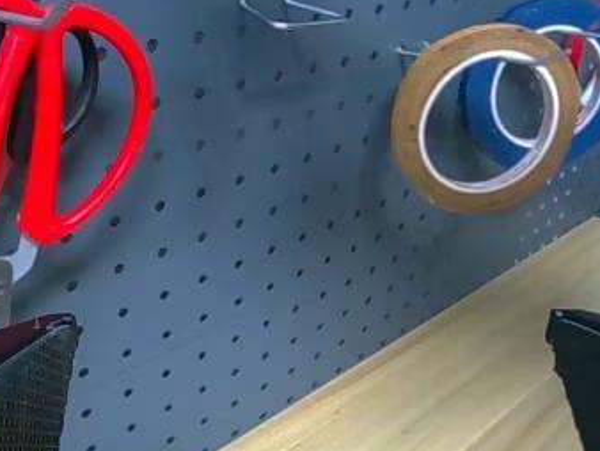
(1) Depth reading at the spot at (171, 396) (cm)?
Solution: Approximately 34.2 cm.
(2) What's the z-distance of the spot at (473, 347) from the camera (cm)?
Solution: 48.2 cm from the camera.
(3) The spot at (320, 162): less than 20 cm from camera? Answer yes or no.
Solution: no
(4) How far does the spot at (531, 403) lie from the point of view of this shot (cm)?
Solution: Approximately 43.9 cm.
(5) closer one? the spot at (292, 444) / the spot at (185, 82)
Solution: Looks like the spot at (185, 82).
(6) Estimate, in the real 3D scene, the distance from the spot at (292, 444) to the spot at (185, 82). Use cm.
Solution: Best guess: 21.5 cm.
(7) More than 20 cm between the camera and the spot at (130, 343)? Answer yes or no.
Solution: yes
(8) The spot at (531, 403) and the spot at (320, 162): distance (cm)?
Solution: 21.2 cm
